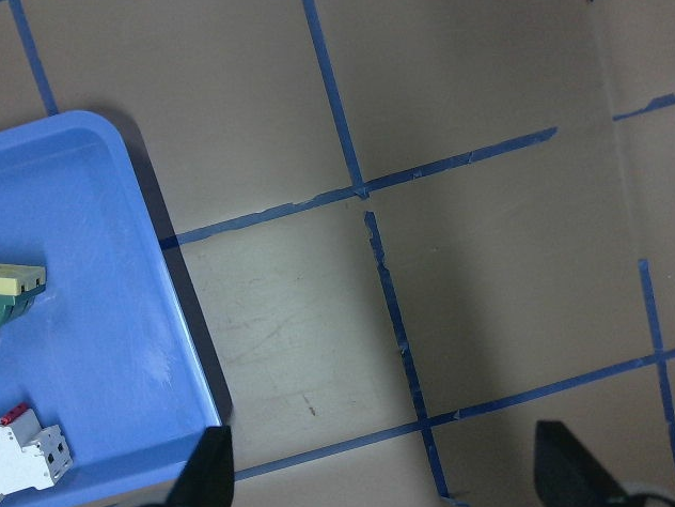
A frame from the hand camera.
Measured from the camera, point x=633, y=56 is 43.6cm away.
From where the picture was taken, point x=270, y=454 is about 48.9cm away.
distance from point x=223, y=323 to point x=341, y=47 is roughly 27.1cm
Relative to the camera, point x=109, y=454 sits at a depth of 48.4cm.
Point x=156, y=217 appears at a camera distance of 44.9cm.
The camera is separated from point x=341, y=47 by 42.9cm.
